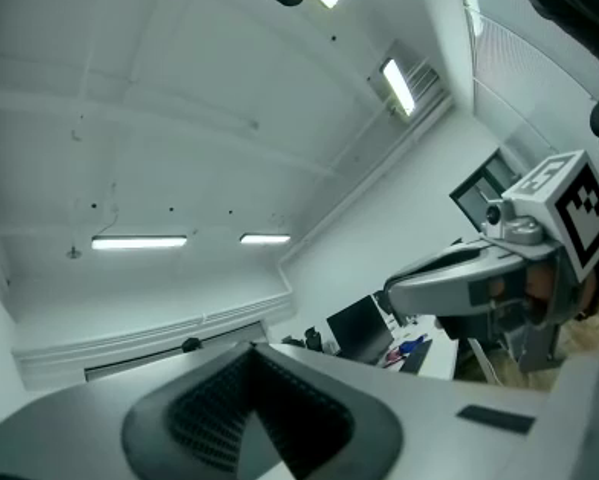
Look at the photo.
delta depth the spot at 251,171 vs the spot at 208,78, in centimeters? 153 cm
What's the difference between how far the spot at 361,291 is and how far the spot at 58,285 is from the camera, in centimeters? 246 cm
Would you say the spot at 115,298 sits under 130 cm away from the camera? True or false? False
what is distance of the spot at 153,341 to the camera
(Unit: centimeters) 299 cm
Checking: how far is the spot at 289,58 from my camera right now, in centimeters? 230 cm
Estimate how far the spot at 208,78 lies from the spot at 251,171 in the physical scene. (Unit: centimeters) 165 cm
